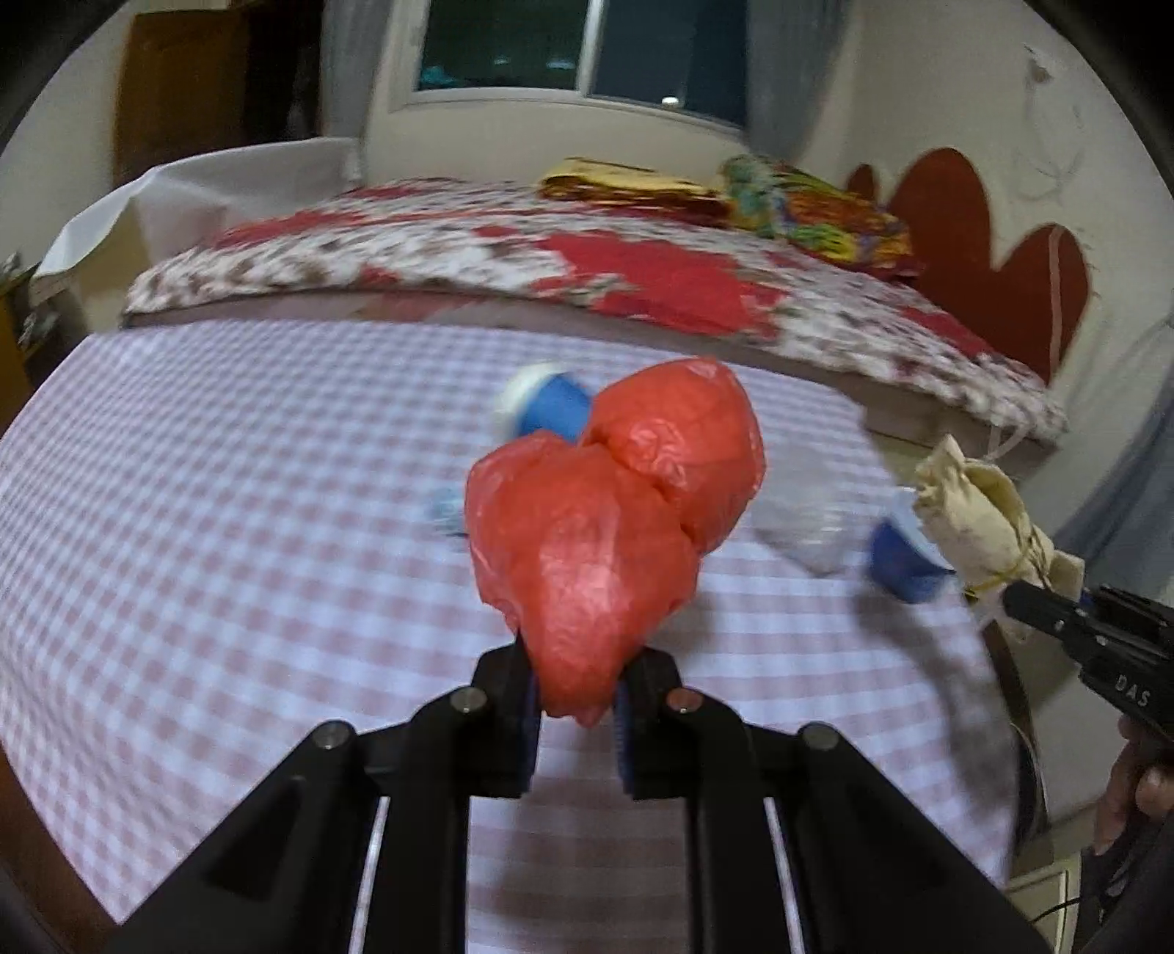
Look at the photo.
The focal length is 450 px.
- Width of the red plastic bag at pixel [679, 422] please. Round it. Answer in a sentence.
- A gripper closing on the red plastic bag at pixel [679, 422] needs an opening of about 0.05 m.
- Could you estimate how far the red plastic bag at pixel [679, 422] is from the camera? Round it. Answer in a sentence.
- The depth at the red plastic bag at pixel [679, 422] is 0.10 m.
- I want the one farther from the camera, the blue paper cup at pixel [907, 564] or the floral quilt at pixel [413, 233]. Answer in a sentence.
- Depth comparison of the blue paper cup at pixel [907, 564] and the floral quilt at pixel [413, 233]: the farther is the floral quilt.
